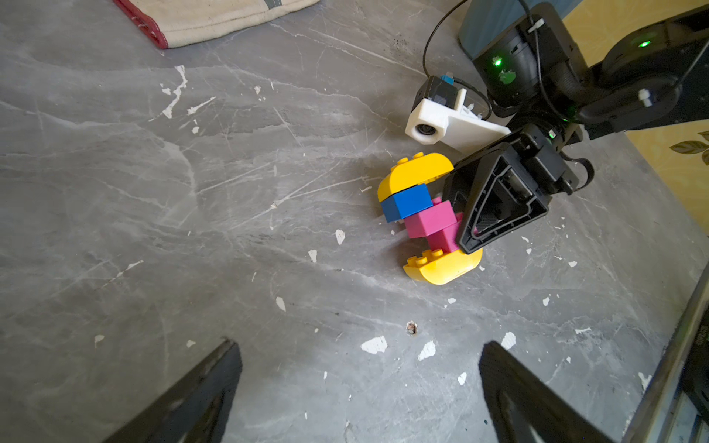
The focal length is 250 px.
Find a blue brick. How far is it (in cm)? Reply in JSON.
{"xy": [407, 202], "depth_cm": 20.9}
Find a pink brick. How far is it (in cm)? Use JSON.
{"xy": [427, 222], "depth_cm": 20.7}
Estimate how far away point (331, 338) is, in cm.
19.3
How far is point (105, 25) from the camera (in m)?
0.231
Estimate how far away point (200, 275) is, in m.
0.181
